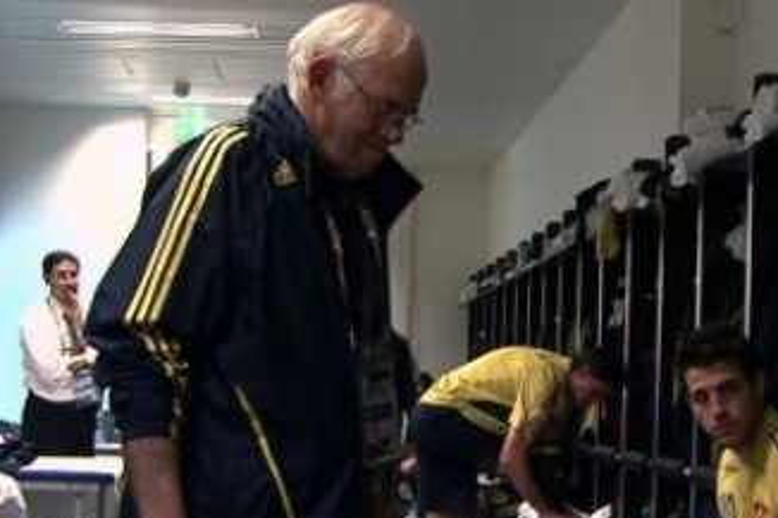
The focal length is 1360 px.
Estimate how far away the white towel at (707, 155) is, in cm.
379.5
